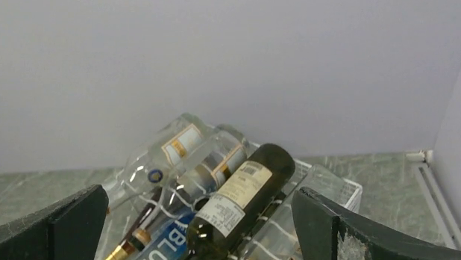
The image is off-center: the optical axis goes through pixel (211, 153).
- How many centimetres is the paper label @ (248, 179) from the camera along each axis? The axes are x right, y down, z forward; give signed x, y, z.
= 5.6, 3.9, 48.8
- In the camera's frame, with x right, y down, z forward, what is the (x, y, z) position of the dark green bottle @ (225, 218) in centimetres?
= 2.1, 9.0, 45.2
